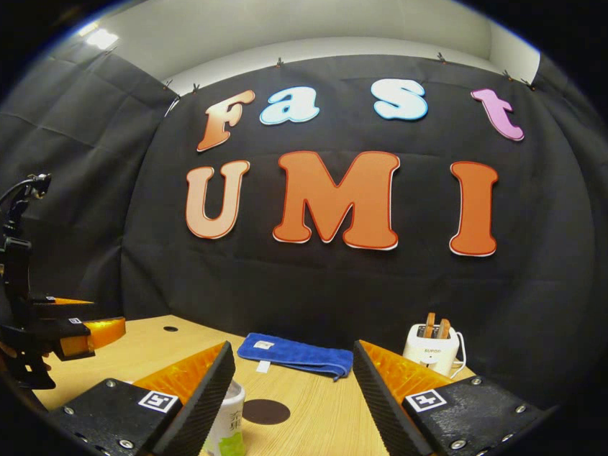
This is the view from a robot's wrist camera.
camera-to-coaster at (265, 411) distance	29 cm
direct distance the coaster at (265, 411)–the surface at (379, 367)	36 cm
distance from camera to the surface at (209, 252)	77 cm
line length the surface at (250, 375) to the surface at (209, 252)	50 cm
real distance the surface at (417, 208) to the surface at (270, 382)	62 cm
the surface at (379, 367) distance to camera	10 cm
